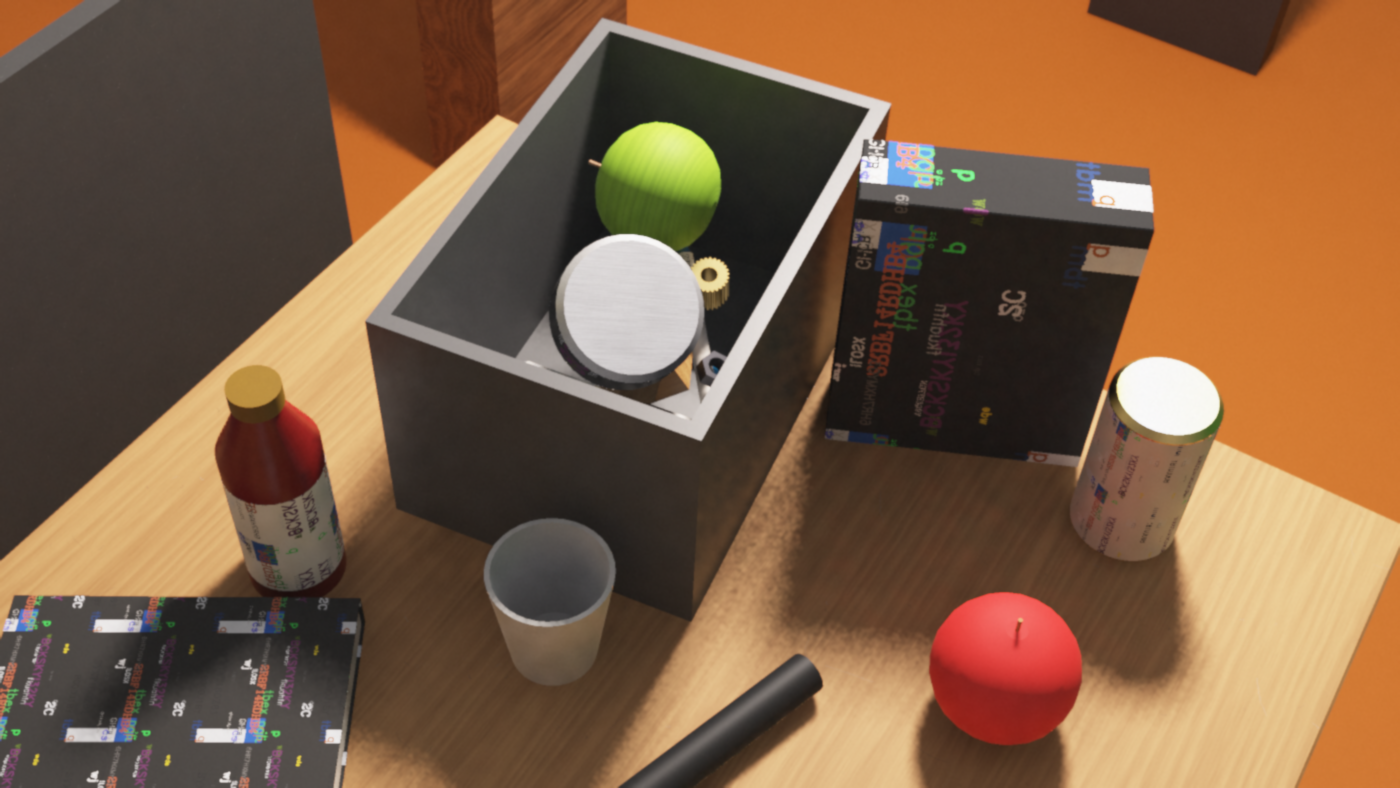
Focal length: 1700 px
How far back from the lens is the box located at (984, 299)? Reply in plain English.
Close to 99.1 centimetres.

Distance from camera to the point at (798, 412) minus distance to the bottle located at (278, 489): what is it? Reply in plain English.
18.7 centimetres.

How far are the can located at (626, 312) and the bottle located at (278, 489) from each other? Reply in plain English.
Approximately 21.4 centimetres.

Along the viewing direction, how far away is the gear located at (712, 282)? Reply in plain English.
Depth: 104.1 centimetres.

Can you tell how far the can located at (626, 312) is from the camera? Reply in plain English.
I'd say 95.1 centimetres.

